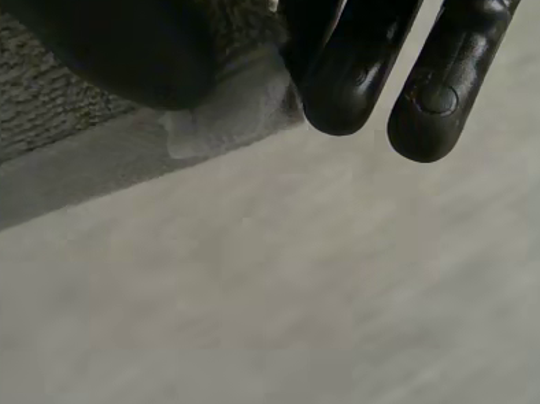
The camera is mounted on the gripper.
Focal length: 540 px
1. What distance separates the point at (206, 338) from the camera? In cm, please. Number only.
56.0
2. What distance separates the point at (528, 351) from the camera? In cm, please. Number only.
60.6
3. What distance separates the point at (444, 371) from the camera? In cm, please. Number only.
59.8
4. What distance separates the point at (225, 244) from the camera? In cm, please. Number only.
54.4
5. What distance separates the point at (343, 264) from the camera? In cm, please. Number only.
56.2
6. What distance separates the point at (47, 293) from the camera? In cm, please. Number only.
53.6
